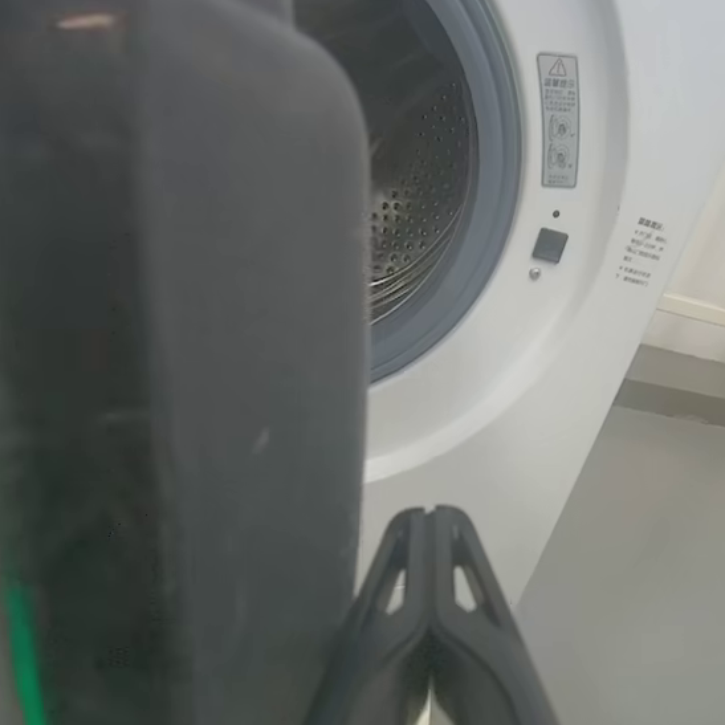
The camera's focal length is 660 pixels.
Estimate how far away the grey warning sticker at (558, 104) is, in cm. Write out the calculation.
Actual size ≈ 8.0 cm
Endpoints: (557, 54), (562, 186)
Size in pixels = √((562 − 557)² + (186 − 54)²) = 132 px
Distance from the camera = focal length × actual size ÷ size in pixels = 660 × 8.0 ÷ 132 = 40.0 cm
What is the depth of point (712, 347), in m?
1.631
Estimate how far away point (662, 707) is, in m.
0.717
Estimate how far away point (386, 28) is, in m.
0.401
